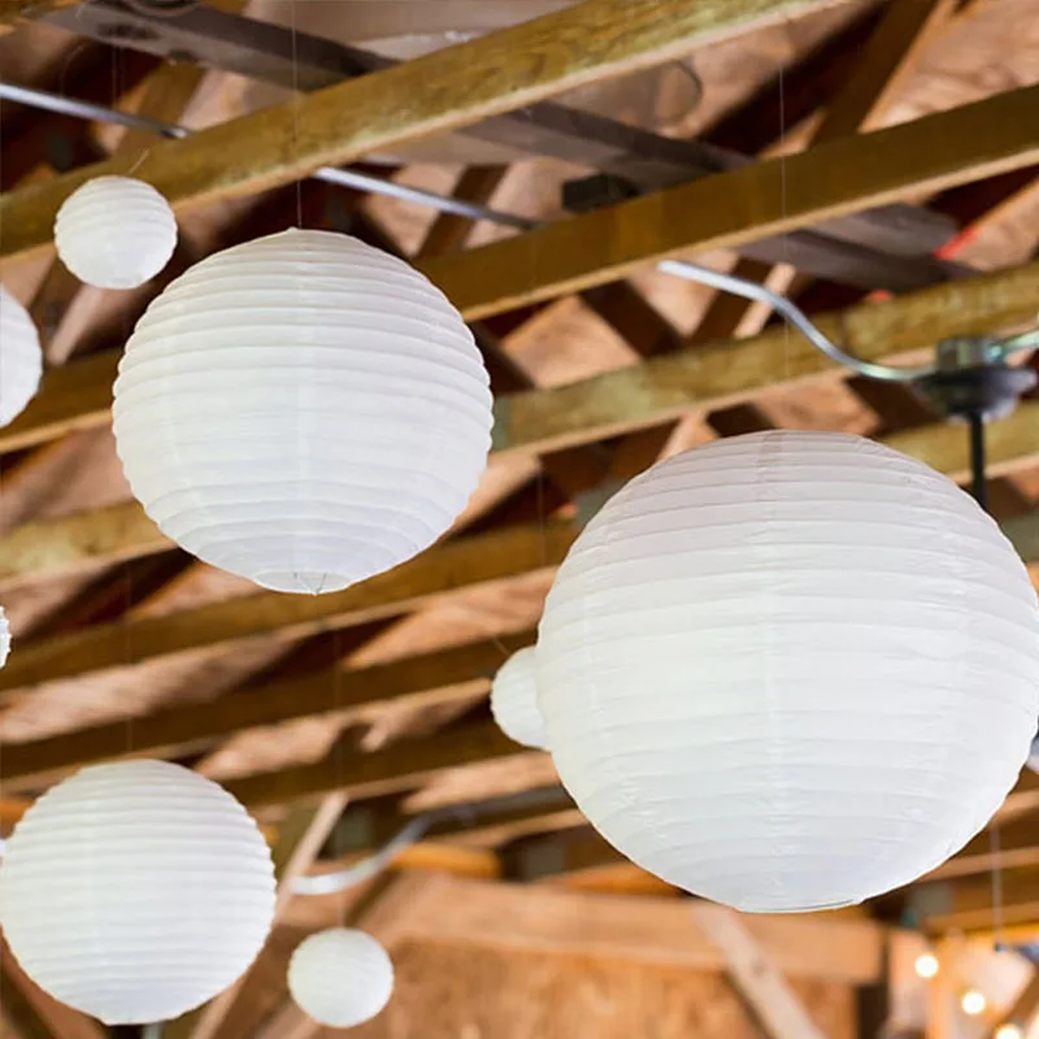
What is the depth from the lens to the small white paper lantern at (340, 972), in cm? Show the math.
Edges: (286, 978), (394, 978)
True span parallel to the image plane ≈ 28.6 cm
Span in pixels = 394 - 286 = 108 px
Focal length ≈ 3820 px
Depth = focal length * true span / span in pixels = 3820 * 28.6 / 108 = 1011.6 cm
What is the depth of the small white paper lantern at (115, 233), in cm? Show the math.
Edges: (53, 233), (178, 233)
True span parallel to the image plane ≈ 20.9 cm
Span in pixels = 178 - 53 = 125 px
Depth = focal length * true span / span in pixels = 3820 * 20.9 / 125 = 638.7 cm
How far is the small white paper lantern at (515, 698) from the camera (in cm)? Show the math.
Edges: (521, 648), (535, 749)
True span parallel to the image plane ≈ 20.7 cm
Span in pixels = sqrt((535 - 521)^2 + (749 - 648)^2) = 102 px
Depth = focal length * true span / span in pixels = 3820 * 20.7 / 102 = 775.2 cm
